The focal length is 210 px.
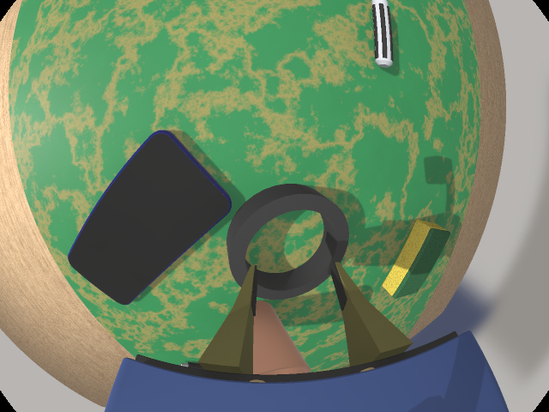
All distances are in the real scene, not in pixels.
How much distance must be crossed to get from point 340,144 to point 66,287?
5.946 feet

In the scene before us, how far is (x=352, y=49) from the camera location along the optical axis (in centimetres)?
12.6

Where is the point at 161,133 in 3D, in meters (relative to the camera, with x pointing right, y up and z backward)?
(-0.071, 0.045, -0.110)

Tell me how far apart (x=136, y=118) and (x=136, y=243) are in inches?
3.57

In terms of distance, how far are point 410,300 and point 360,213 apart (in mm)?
315

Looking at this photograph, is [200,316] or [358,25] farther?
[200,316]

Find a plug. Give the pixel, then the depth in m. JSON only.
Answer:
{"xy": [192, 365], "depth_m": 0.213}

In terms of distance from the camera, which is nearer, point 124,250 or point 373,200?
point 124,250

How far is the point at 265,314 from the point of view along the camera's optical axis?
178 millimetres

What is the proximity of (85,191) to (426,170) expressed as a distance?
1.128 feet

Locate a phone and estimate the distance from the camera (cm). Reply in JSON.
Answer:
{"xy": [147, 218], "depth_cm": 12.7}

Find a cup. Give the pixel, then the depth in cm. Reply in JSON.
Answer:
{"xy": [274, 345], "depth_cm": 14.1}

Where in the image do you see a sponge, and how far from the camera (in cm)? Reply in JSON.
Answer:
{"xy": [416, 258], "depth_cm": 21.3}

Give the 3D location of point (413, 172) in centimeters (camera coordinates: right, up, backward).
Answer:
(15.6, 3.7, -19.3)

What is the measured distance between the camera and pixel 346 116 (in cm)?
14.8

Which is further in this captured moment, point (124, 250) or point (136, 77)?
point (124, 250)

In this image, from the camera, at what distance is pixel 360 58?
0.428ft

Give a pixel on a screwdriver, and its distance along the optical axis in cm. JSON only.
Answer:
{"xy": [383, 33], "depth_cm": 11.1}

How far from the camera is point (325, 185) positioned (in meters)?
0.17

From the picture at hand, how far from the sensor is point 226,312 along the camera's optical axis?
0.632 feet

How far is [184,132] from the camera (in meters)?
0.12

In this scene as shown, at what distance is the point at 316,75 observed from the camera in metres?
0.13
